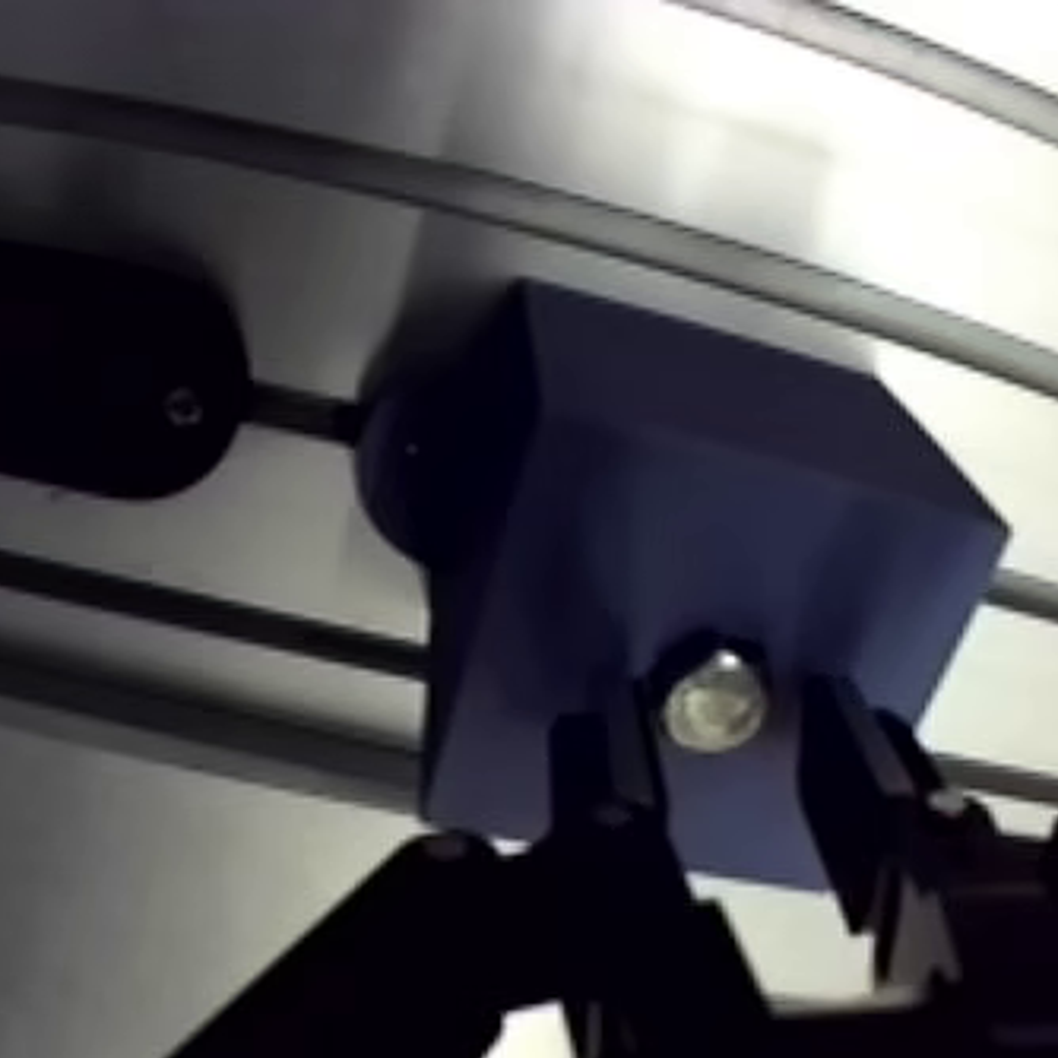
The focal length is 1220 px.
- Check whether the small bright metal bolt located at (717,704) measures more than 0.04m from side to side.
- No.
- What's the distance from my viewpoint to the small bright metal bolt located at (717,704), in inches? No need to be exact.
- 7in.
